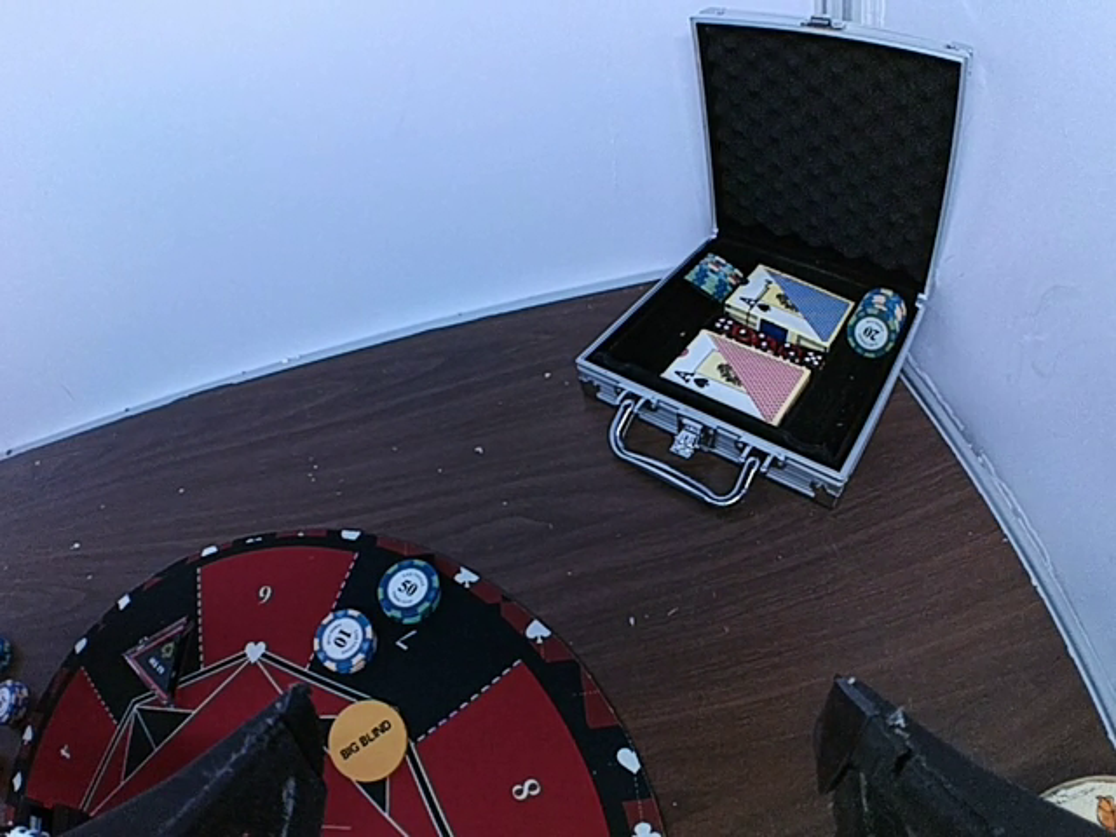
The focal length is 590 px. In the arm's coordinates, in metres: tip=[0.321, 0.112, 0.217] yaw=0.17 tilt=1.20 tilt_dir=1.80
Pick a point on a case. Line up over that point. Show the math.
Case: pixel (830, 114)
Going straight down, the gripper lands at: (645, 826)
Offset right in the picture ≈ 0.192 m
Offset up in the picture ≈ 0.389 m
Picture right, in the arm's axes = (cos(yaw), sin(yaw)) = (cos(0.17), sin(0.17)) = (0.986, 0.169)
Picture up, in the arm's axes = (-sin(yaw), cos(yaw)) = (-0.169, 0.986)
Move = offset right × picture right + offset up × picture up = 0.192 × (0.986, 0.169) + 0.389 × (-0.169, 0.986) = (0.124, 0.416) m
New position = tip + move = (0.321, 0.112) + (0.124, 0.416) = (0.445, 0.528) m
Distance to move = √(0.124² + 0.416²) = 0.434 m
Lined up already (within 0.02 m)? 0.434 ≥ 0.02, so no
